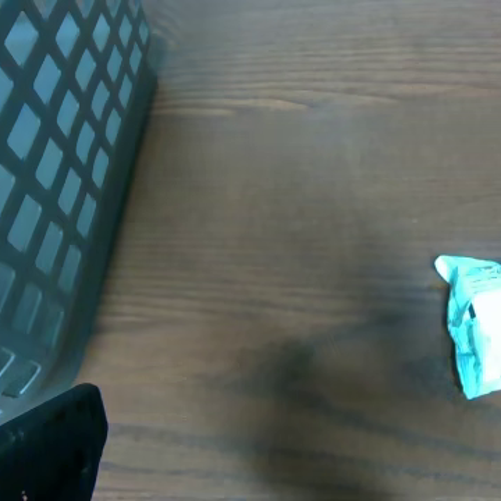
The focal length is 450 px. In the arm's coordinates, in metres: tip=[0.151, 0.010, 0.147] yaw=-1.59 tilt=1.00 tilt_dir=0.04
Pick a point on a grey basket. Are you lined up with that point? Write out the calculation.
Grey basket: pixel (11, 82)
Where the gripper would land if lowered vertically: (344, 477)
Gap right in the picture ≈ -0.138 m
Gap up in the picture ≈ 0.146 m
Picture right, in the arm's axes = (cos(yaw), sin(yaw)) = (cos(-1.59), sin(-1.59)) = (-0.019, -1.000)
Picture up, in the arm's axes = (-sin(yaw), cos(yaw)) = (1.000, -0.019)
Move = gap right × picture right + gap up × picture up = -0.138 × (-0.019, -1.000) + 0.146 × (1.000, -0.019) = (0.149, 0.135) m
New position = tip + move = (0.151, 0.010) + (0.149, 0.135) = (0.300, 0.145) m
Distance to move = √(0.149² + 0.135²) = 0.201 m
Lined up (within 0.02 m)? 0.201 ≥ 0.02, so no
